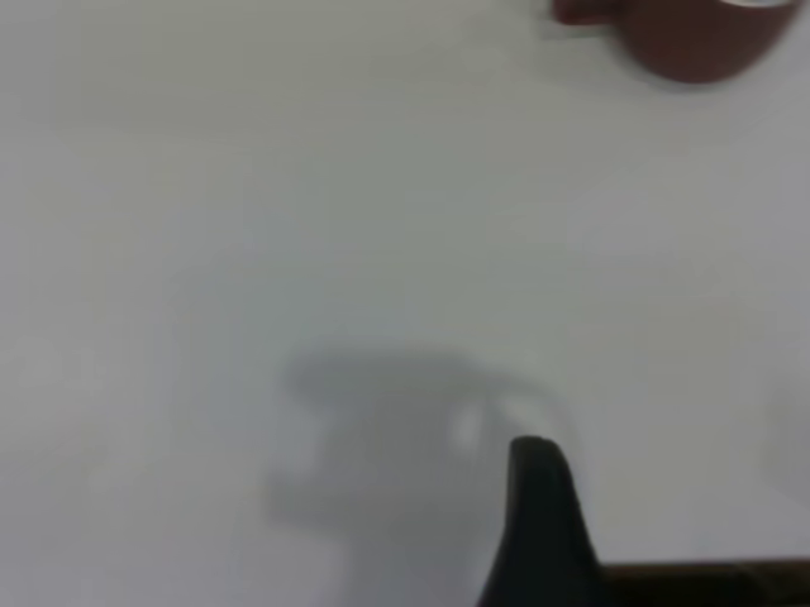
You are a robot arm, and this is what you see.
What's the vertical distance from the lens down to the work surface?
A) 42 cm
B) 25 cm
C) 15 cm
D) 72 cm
A
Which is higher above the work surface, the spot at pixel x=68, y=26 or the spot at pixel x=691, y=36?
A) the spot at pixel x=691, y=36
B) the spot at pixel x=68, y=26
A
